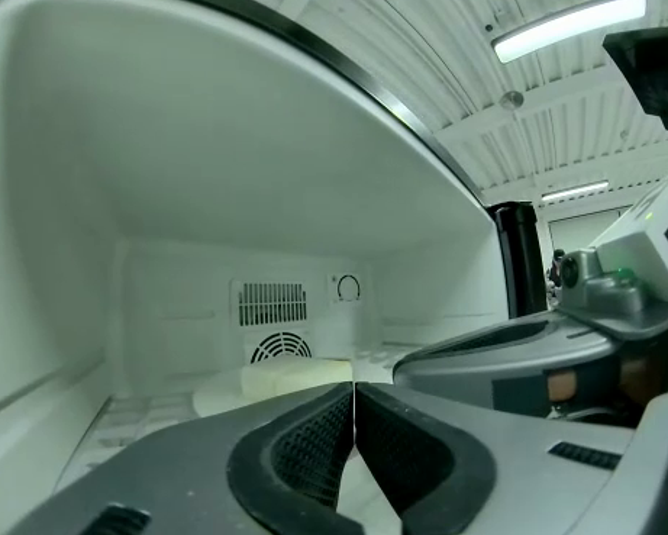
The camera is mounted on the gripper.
How far apart, point to point, are the surface at (464, 137) and the surface at (483, 161)? Round it.
=> 1.1 m.
Which one is closer up, the surface at (444, 81) or the surface at (465, 109)?
=> The surface at (444, 81).
Okay, the surface at (419, 81) versus the surface at (464, 137): which one's closer to the camera?
=> The surface at (419, 81).
